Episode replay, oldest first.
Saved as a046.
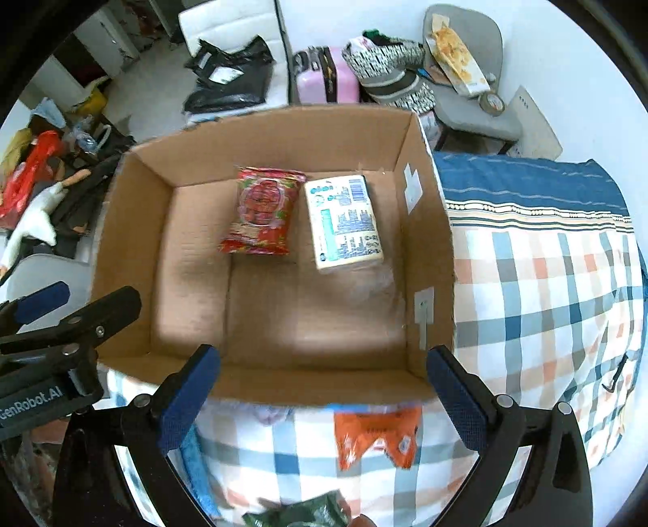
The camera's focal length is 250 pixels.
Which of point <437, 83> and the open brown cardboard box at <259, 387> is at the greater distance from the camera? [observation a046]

point <437, 83>

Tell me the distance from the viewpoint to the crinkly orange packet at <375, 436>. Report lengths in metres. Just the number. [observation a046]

0.195

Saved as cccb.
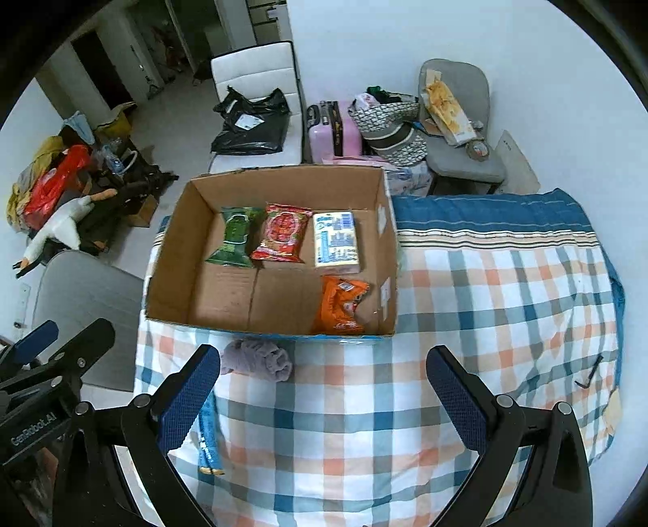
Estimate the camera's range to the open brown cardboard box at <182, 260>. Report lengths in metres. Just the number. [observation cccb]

0.378

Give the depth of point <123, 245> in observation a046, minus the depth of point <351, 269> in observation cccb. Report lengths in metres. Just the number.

-0.146

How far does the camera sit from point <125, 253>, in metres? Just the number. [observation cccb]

1.382

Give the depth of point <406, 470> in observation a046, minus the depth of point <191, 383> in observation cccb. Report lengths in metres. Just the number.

0.137

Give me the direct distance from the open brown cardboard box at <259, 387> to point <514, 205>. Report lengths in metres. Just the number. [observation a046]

0.386

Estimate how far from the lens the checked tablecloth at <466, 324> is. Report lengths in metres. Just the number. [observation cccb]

0.345

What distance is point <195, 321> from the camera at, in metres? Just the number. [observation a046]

0.269

